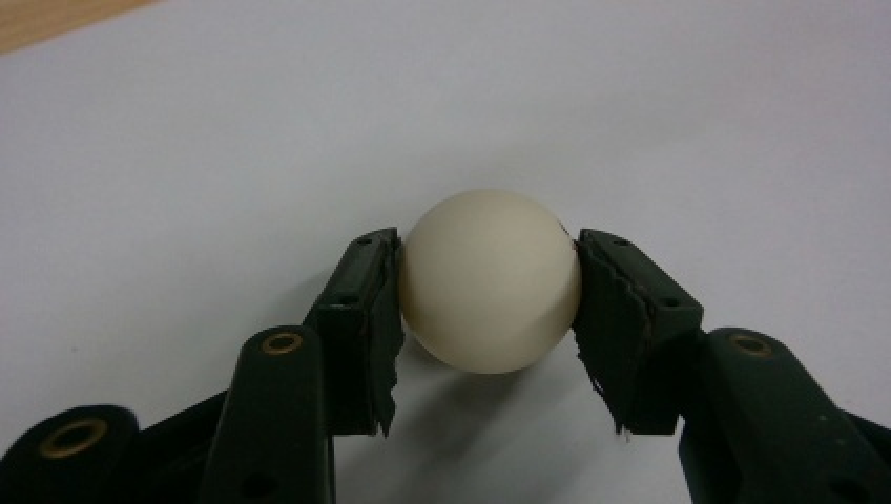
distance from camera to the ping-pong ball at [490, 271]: 72 millimeters
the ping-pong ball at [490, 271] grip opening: 31 millimeters
